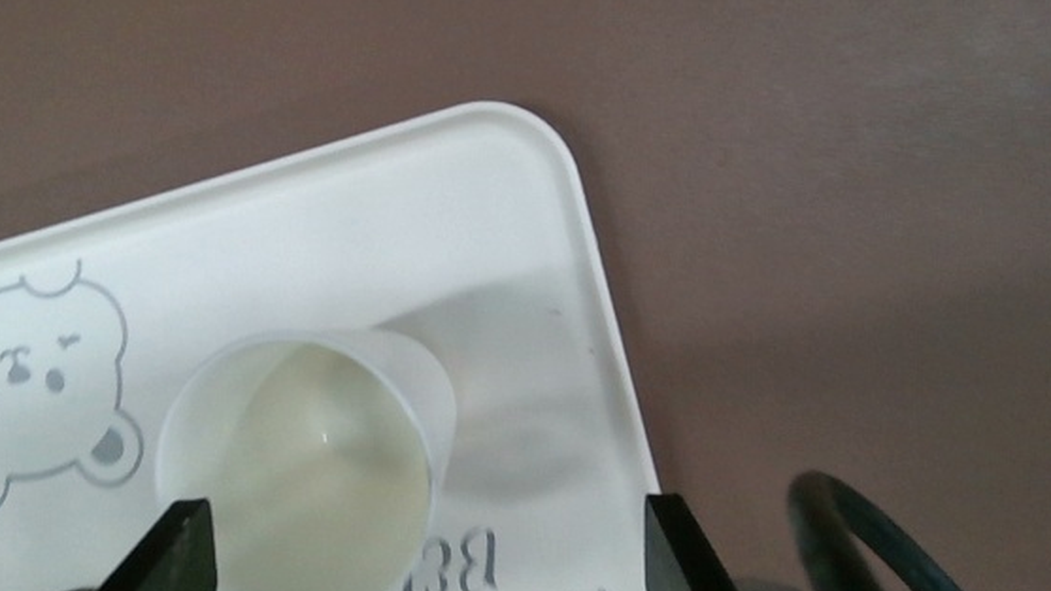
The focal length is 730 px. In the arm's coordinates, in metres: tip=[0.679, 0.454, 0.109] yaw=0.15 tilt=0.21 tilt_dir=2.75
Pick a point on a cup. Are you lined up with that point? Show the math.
Cup: at (310, 474)
Spot straight below the gripper: (494, 405)
Gap right in the image: about -0.063 m
Gap up in the image: about -0.023 m
Image right, in the arm's axes = (cos(yaw), sin(yaw)) = (cos(0.15), sin(0.15)) = (0.989, 0.149)
Image up, in the arm's axes = (-sin(yaw), cos(yaw)) = (-0.149, 0.989)
Move = gap right * image right + gap up * image up = -0.063 * (0.989, 0.149) + (-0.023) * (-0.149, 0.989) = (-0.059, -0.032) m
New position = tip + move = (0.679, 0.454) + (-0.059, -0.032) = (0.620, 0.422) m
Length of the move = sqrt((-0.059)^2 + (-0.032)^2) = 0.067 m
Lined up (within 0.02 m)? 0.067 >= 0.02, so no
